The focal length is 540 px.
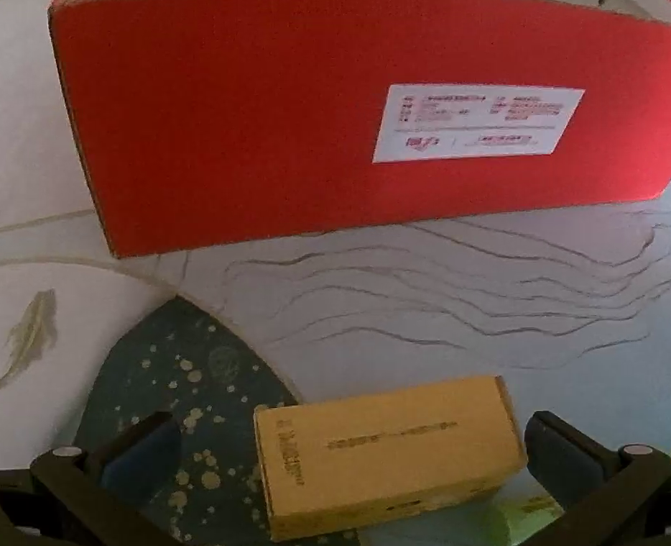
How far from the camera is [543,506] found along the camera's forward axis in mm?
140

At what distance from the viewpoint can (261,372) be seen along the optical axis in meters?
0.179

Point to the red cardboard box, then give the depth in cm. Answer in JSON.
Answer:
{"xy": [360, 126], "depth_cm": 17.6}

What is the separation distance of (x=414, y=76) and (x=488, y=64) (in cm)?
2.6

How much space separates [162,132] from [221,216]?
4.6 cm

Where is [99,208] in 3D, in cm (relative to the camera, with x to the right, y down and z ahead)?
(-8.5, -2.3, 17.9)

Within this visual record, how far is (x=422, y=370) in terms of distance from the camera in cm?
18.5

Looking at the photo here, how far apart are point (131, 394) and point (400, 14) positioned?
147mm

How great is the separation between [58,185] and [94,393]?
0.368 ft

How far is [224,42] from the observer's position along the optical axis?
138mm

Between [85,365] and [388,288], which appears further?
[388,288]

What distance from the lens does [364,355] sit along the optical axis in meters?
0.187

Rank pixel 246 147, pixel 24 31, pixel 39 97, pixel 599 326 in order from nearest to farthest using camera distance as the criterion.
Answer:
1. pixel 246 147
2. pixel 599 326
3. pixel 39 97
4. pixel 24 31

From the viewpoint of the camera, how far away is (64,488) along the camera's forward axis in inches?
3.18

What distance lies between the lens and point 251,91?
0.154 metres

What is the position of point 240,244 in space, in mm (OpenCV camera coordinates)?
(-38, -11, 214)

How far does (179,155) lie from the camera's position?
6.62 inches

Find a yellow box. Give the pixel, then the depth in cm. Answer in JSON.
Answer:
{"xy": [392, 475], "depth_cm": 12.9}

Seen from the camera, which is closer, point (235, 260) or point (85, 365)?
point (85, 365)
